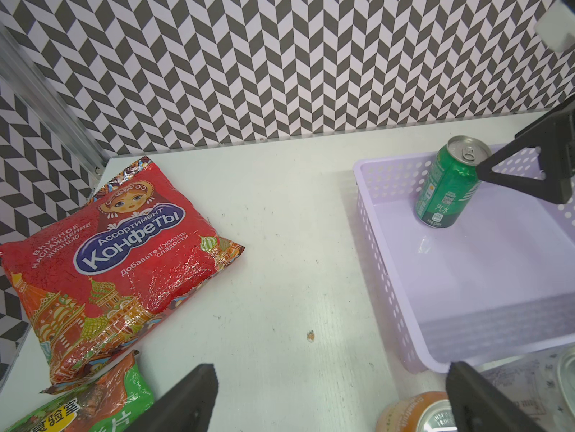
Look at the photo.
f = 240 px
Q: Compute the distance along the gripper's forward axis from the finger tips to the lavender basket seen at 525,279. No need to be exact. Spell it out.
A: Twenty-one centimetres
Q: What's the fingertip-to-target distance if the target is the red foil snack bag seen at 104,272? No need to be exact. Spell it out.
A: Thirty-three centimetres
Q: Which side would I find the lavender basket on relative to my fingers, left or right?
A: Right
